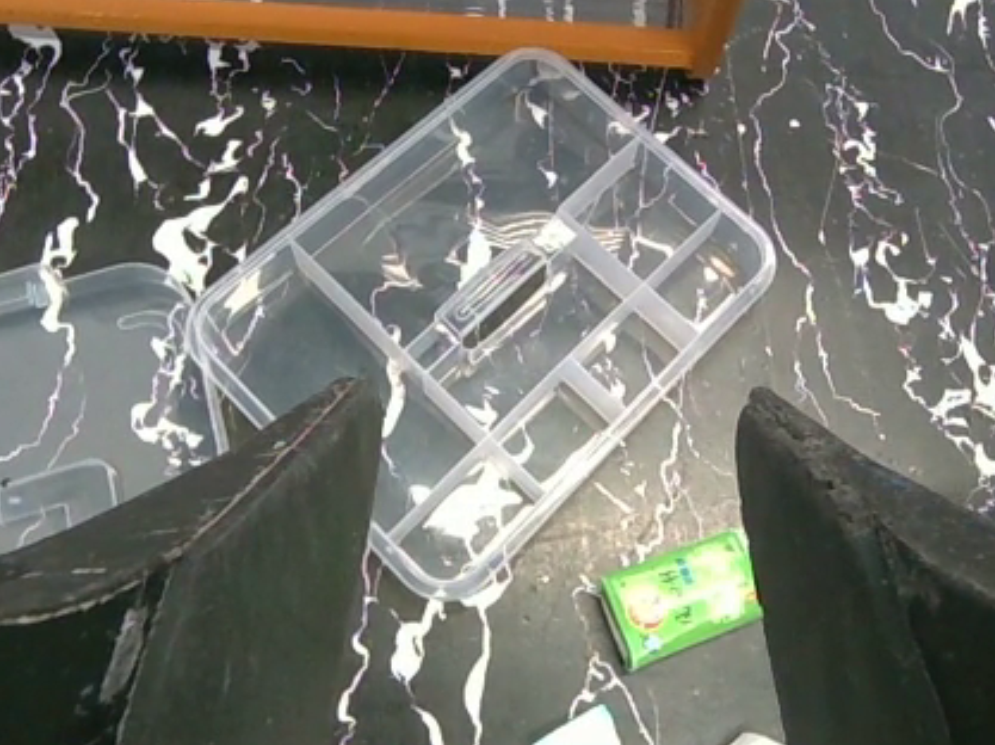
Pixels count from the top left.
<question>Relative to the gripper, how far over to the left or right is the green box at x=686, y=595?</question>
<answer>Right: 4.6 cm</answer>
<question>Camera-to-green box range?</question>
<answer>34.2 cm</answer>
